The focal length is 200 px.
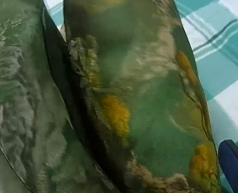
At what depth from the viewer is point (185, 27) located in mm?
346

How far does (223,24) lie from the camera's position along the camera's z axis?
0.33 meters

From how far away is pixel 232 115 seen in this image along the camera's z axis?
0.824 feet

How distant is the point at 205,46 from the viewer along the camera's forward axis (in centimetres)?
31.6

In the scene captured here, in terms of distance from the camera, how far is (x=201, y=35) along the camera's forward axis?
32.8cm

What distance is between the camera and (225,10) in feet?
1.11

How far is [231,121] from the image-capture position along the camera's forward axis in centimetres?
24.8

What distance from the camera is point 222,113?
0.844 ft

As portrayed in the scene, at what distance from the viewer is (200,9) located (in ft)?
1.18
